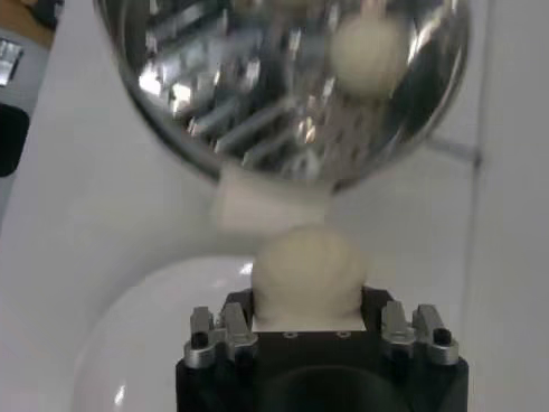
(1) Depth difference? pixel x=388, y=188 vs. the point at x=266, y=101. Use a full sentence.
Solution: Pixel x=388, y=188 is farther from the camera than the point at x=266, y=101 by 16.2 centimetres.
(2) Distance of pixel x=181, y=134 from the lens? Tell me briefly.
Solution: The camera depth at pixel x=181, y=134 is 31.3 centimetres.
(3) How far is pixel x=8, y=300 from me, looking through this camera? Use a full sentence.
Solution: The estimated depth of pixel x=8, y=300 from the camera is 41.1 centimetres.
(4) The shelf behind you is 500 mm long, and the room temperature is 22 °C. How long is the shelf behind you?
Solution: The shelf behind me is 500 mm long.
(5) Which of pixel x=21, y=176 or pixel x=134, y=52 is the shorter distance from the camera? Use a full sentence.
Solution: Looking at pixel x=21, y=176 and pixel x=134, y=52, what sits nearer the lens is pixel x=134, y=52.
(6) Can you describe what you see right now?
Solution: My black gripper is at a pale, rounded object above a white dish, with a shiny metal container holding another pale round object nearby on a white surface.
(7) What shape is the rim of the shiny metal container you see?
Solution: Round
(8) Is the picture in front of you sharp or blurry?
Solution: Somewhat blurry
